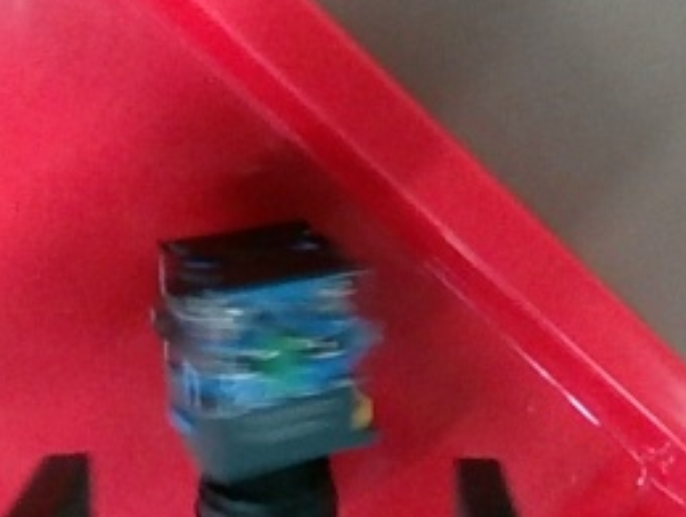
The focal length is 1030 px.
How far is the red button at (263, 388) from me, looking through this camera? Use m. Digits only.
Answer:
0.179
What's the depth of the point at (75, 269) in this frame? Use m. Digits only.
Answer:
0.213
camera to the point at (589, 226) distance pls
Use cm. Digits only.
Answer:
23.2
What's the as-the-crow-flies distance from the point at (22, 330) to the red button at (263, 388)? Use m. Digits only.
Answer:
0.065
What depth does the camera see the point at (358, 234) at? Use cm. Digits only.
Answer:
22.1
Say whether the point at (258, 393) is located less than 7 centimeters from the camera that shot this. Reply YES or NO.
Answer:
NO.
